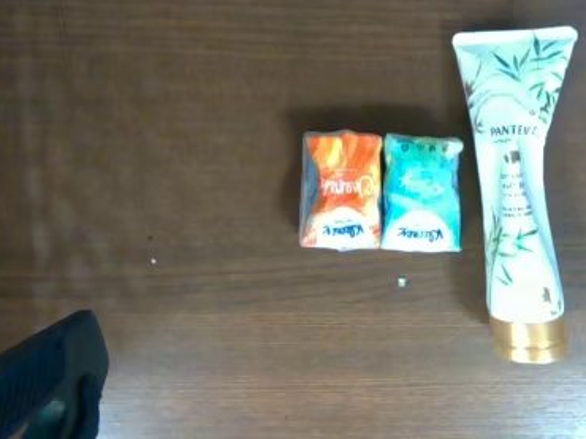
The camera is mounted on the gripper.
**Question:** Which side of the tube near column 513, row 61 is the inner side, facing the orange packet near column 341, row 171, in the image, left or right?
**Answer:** Left

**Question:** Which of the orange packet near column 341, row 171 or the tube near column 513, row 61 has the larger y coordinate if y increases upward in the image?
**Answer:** The tube

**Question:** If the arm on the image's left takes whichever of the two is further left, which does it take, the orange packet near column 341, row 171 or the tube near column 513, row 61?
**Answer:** The orange packet

